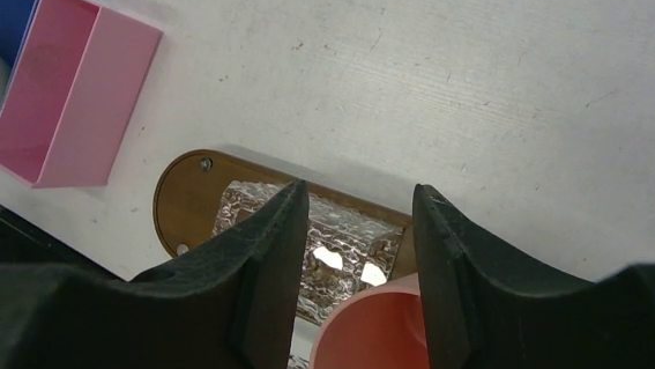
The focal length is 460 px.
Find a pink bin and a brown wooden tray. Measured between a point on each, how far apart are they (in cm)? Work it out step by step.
Pink bin: at (86, 56), depth: about 37.8 cm
Brown wooden tray: at (191, 186), depth: about 39.0 cm
Gap in the image plane: about 13.9 cm
Depth gap = 39.0 - 37.8 = 1.2 cm
Total distance = sqrt(gap in the image plane^2 + depth gap^2) = sqrt(13.9^2 + 1.2^2) = 14.0 cm
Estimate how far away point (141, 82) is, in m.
0.44
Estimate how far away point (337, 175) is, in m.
0.38
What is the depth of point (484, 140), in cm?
34.4
